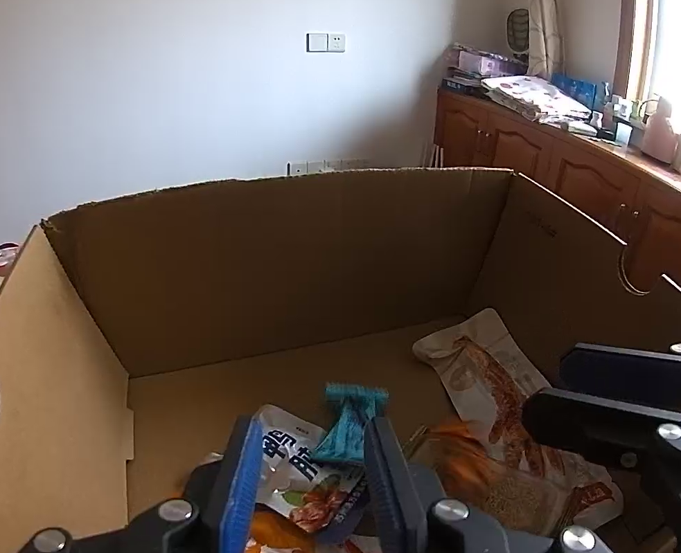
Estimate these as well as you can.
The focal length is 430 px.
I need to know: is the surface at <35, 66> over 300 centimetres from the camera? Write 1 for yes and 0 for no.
0
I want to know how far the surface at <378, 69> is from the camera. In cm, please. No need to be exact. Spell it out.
one hundred seventy-eight centimetres
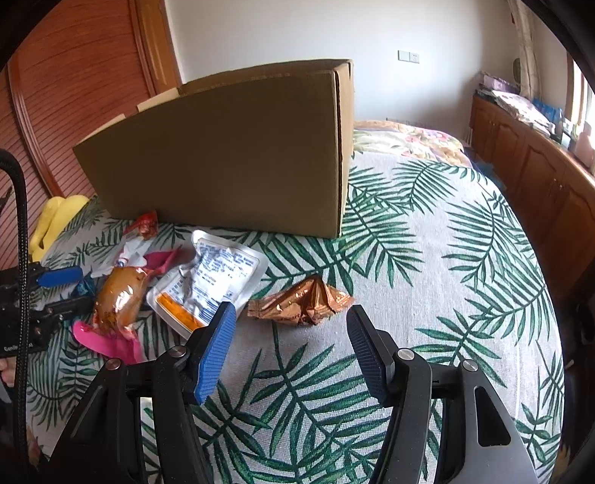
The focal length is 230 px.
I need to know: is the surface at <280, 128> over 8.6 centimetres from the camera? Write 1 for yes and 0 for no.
1
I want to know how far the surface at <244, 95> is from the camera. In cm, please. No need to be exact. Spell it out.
eleven centimetres
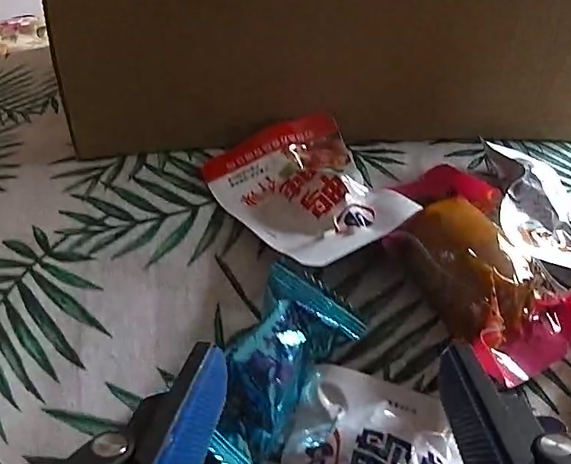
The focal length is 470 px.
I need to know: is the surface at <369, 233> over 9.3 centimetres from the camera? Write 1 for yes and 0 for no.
1
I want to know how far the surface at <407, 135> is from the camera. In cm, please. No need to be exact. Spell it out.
twenty-four centimetres
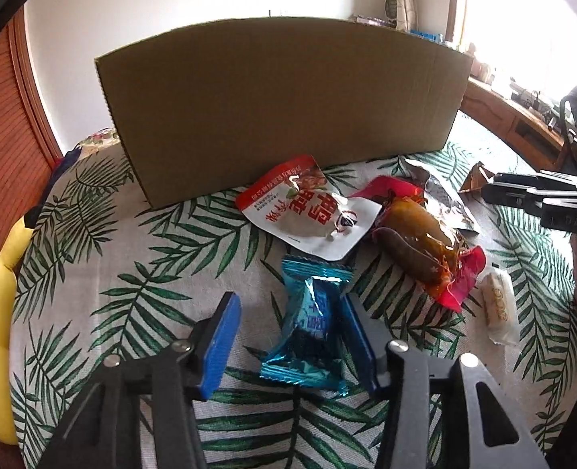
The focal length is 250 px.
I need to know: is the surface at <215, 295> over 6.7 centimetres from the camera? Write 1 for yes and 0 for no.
1
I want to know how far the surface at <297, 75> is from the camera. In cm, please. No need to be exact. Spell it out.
thirteen centimetres
